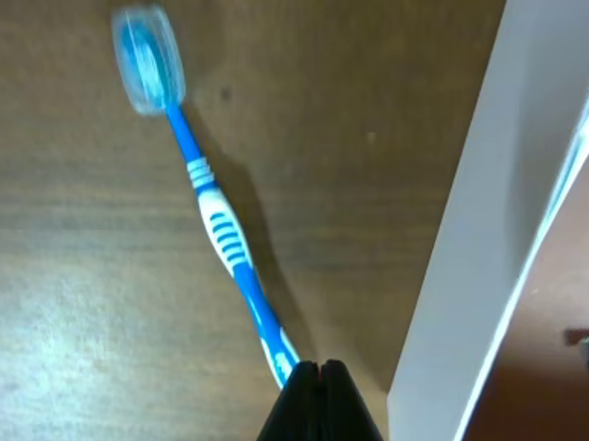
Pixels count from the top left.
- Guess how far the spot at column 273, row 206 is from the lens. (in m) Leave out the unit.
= 0.210
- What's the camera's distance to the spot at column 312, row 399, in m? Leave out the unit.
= 0.076
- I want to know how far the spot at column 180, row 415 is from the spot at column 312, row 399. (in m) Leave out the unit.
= 0.203
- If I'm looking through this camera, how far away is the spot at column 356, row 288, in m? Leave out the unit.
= 0.217
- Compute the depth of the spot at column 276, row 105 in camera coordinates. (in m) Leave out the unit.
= 0.195
